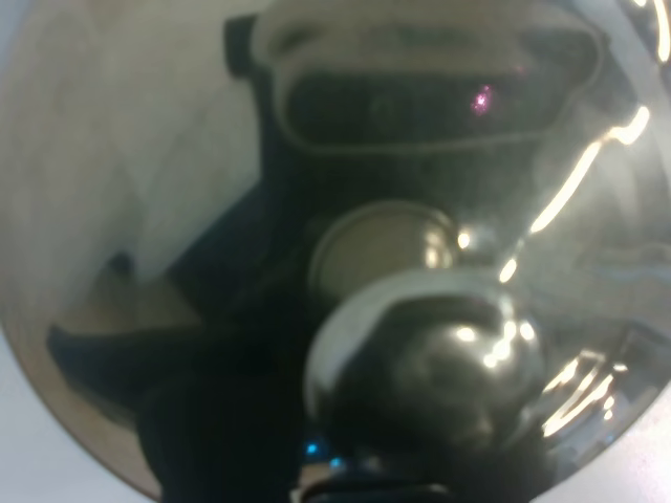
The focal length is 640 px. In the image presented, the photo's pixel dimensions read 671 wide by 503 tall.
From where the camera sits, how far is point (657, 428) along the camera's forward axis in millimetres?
232

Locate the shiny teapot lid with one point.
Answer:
(440, 136)

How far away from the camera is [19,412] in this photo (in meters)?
0.21

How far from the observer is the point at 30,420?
210 millimetres

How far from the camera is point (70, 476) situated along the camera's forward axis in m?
0.23

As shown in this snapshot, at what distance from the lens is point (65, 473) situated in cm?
22.4

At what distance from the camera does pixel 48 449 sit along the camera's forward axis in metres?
0.22
